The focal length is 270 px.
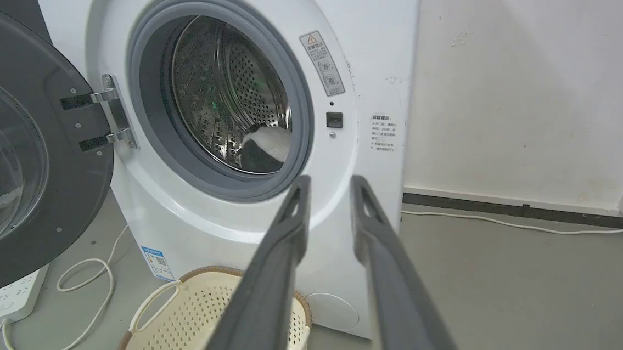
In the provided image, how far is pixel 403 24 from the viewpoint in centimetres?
27.0

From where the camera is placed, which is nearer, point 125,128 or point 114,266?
point 125,128

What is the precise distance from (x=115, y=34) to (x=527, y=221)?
113.6cm

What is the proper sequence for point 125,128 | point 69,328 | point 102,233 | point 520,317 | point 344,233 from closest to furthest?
point 344,233 → point 125,128 → point 520,317 → point 69,328 → point 102,233

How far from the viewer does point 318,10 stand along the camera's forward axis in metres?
0.304

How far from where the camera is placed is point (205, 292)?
0.601 meters

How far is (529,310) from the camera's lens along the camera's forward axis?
1.907 feet

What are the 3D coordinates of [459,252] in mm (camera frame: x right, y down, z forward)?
(424, 222, 752)

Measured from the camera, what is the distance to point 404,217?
902 millimetres

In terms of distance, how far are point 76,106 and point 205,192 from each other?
25.3 cm

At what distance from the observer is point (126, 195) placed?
0.597 metres

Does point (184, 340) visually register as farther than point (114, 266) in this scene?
No

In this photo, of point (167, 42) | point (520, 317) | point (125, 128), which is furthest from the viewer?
point (520, 317)

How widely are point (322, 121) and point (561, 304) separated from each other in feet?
2.332

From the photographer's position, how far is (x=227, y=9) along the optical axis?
34.6 centimetres

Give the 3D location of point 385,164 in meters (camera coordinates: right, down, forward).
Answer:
(0.097, -0.014, 0.349)

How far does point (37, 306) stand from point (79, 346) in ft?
0.783

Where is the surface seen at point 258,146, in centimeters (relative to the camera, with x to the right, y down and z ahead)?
(-12.5, -6.8, 64.0)

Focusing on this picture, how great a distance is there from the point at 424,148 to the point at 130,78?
0.791 metres

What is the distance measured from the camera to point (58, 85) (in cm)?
42.2

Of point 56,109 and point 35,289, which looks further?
point 35,289

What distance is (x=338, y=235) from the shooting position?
0.434 metres

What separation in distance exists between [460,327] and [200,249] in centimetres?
59.6
